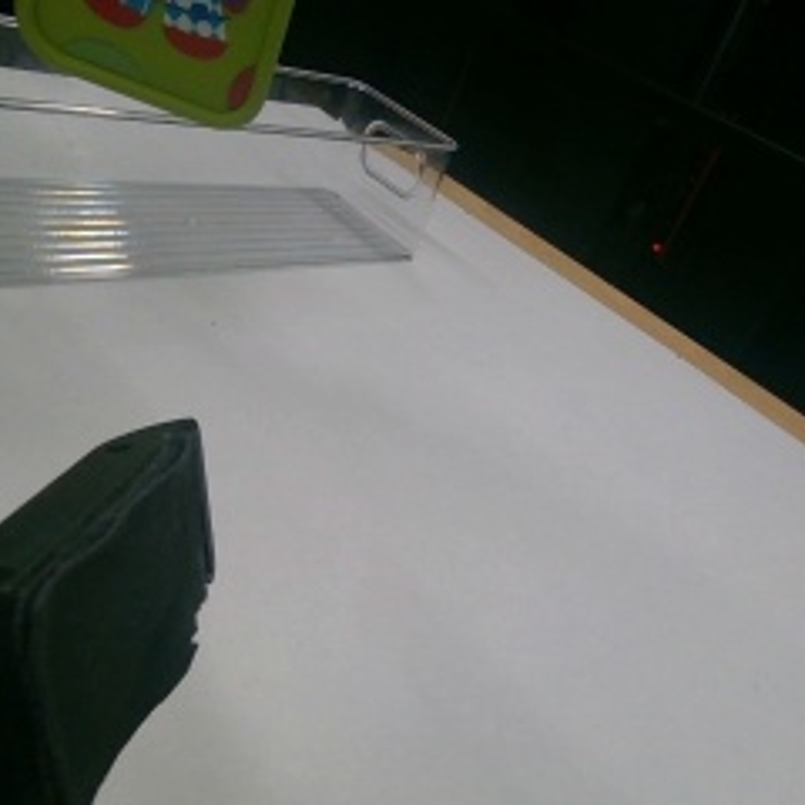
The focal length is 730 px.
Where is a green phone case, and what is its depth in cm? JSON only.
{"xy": [182, 55], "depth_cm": 22.7}
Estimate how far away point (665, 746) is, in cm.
21.7
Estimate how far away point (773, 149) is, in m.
1.065
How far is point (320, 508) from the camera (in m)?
0.246
